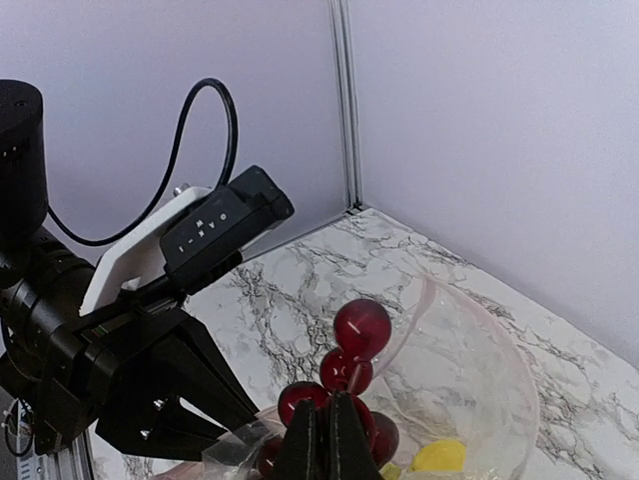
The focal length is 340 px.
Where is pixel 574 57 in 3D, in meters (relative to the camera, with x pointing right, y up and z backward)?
(0.348, 0.237, -0.318)

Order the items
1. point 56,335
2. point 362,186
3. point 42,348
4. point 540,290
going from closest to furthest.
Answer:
point 56,335
point 42,348
point 540,290
point 362,186

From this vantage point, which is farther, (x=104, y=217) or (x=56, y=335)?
(x=104, y=217)

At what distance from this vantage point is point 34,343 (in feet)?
0.386

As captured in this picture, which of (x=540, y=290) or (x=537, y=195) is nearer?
(x=537, y=195)

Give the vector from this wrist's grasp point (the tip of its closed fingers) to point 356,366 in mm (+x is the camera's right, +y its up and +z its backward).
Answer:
(15, 8, -18)

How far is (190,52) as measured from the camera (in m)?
0.535

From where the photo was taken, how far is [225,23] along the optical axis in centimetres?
54.5

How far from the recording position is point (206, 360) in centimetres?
14.5

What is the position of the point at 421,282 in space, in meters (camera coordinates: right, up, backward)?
(0.194, -0.079, -0.579)

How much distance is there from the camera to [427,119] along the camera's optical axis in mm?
595

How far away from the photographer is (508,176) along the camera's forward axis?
19.33 inches

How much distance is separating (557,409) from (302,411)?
446 mm

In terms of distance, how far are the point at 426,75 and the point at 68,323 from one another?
0.630 meters

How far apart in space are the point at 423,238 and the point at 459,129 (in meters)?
0.241

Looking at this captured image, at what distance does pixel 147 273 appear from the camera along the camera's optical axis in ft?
0.467

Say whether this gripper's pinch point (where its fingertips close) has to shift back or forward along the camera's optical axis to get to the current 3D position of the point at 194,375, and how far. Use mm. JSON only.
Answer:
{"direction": "forward", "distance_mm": 35}

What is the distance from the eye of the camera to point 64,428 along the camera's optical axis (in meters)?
0.096

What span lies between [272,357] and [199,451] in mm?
357

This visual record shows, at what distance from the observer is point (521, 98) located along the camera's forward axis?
41.7cm

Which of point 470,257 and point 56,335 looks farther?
point 470,257

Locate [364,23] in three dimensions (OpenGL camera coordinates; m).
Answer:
(0.113, 0.446, -0.620)

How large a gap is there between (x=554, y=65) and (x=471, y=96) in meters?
0.160

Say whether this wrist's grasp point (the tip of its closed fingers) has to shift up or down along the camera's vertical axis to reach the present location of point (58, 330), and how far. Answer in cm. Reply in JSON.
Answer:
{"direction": "up", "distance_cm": 1.9}

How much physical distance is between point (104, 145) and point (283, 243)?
1.396ft

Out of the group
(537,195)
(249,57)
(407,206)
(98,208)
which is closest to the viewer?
(537,195)

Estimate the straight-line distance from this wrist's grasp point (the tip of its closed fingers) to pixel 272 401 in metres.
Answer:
0.368
